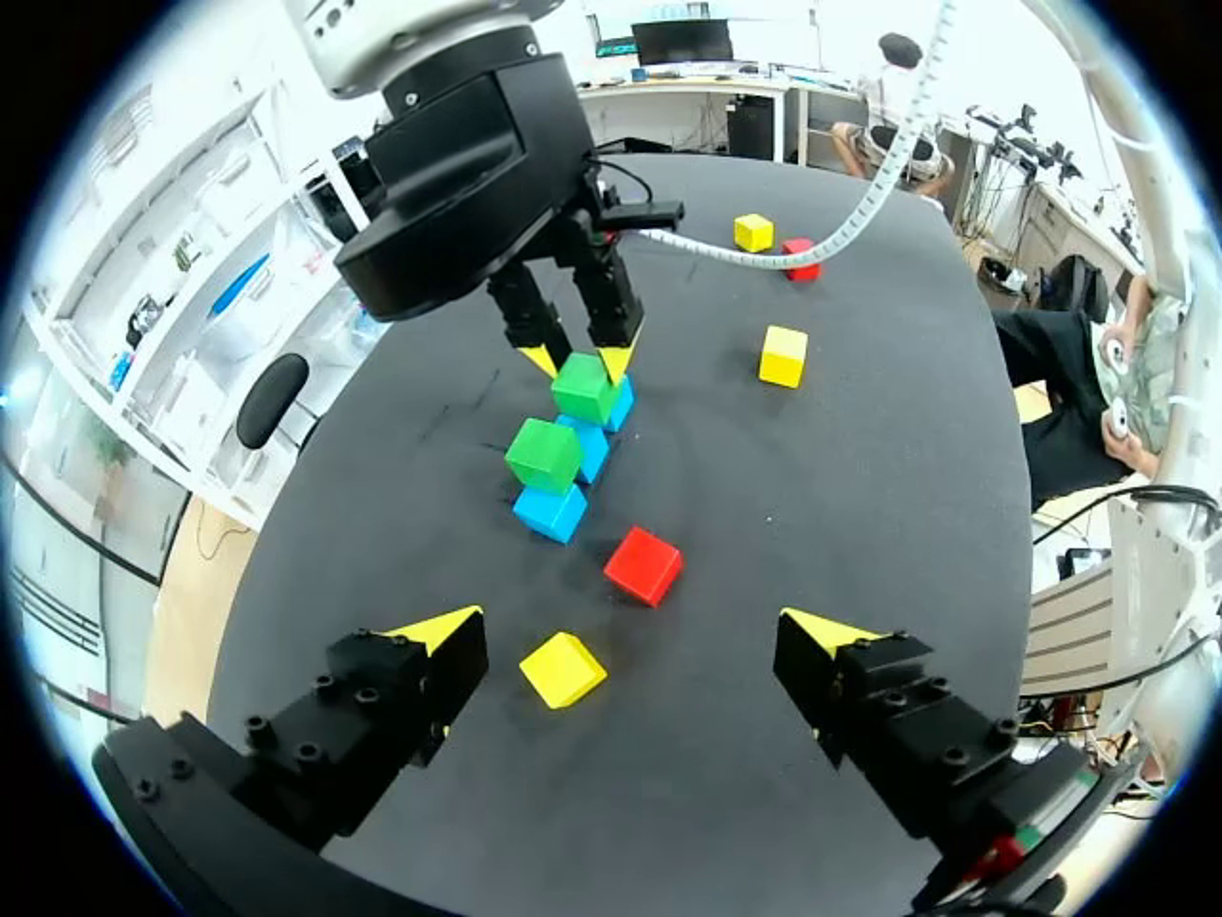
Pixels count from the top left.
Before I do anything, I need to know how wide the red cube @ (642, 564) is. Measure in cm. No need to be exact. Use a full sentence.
The red cube @ (642, 564) is roughly 3 centimeters across.
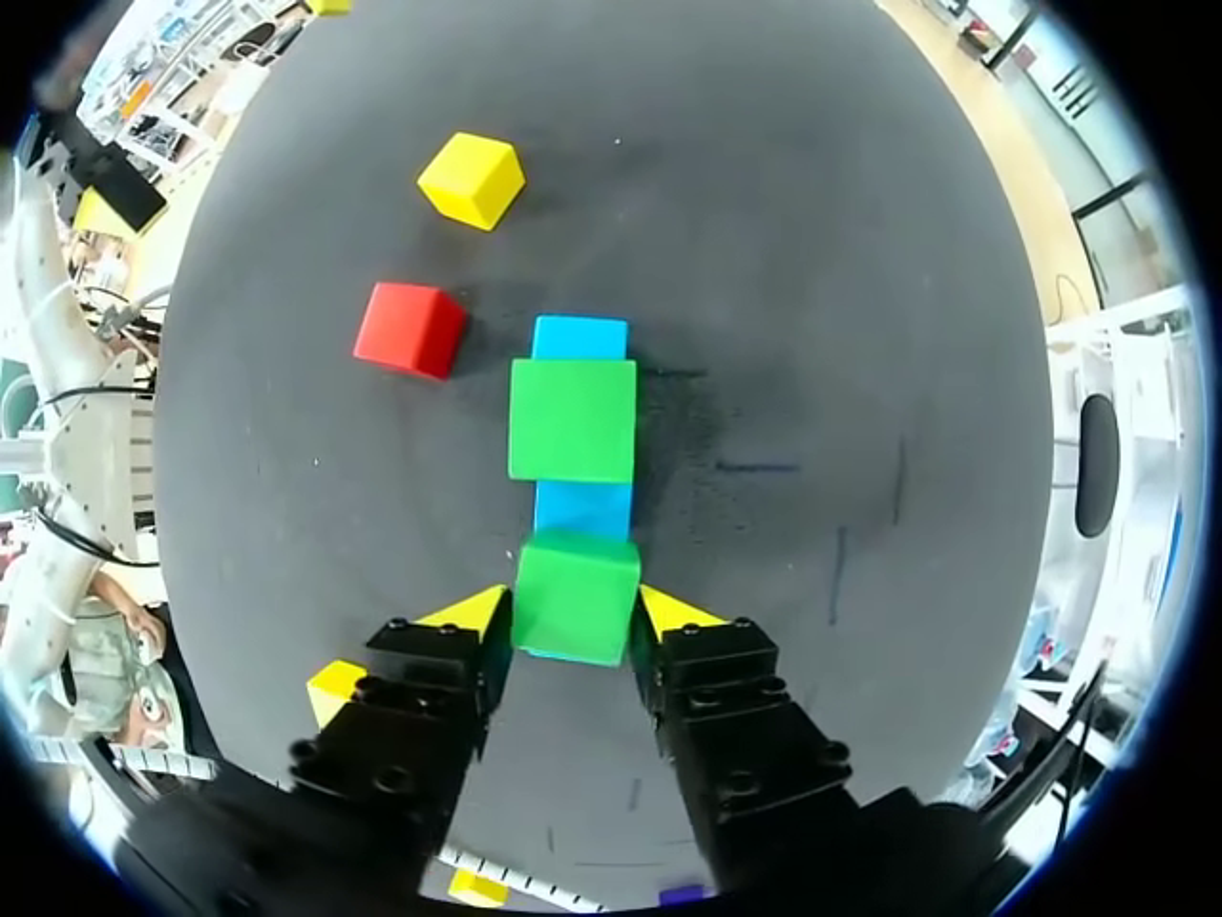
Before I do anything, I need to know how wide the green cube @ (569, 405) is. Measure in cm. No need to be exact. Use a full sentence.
The green cube @ (569, 405) is roughly 3 centimeters across.
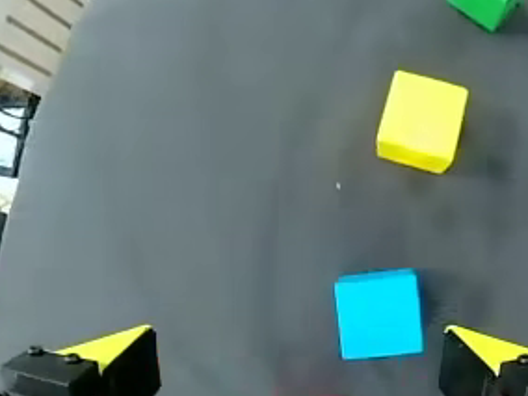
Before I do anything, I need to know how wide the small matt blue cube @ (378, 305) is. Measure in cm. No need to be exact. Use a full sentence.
The small matt blue cube @ (378, 305) is roughly 3 centimeters across.
